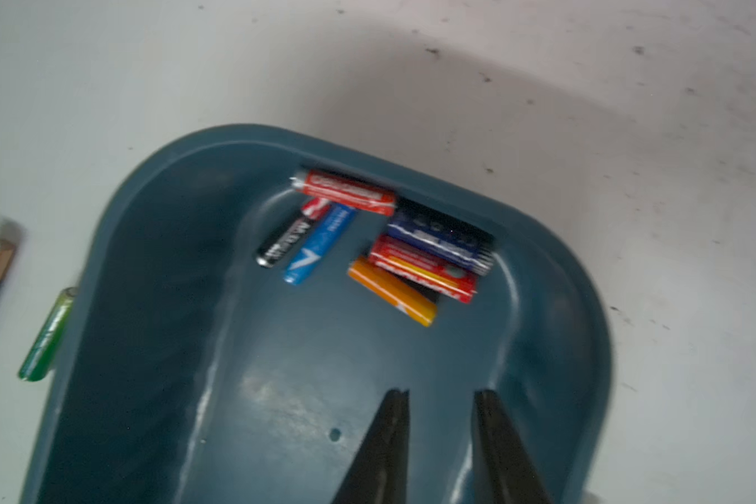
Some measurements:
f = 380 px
Is the orange battery near column 392, row 296 on the gripper's right or left side? Format: JSON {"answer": "left"}
Say the depth of the orange battery near column 392, row 296. (in millimeters) Format: JSON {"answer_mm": 168}
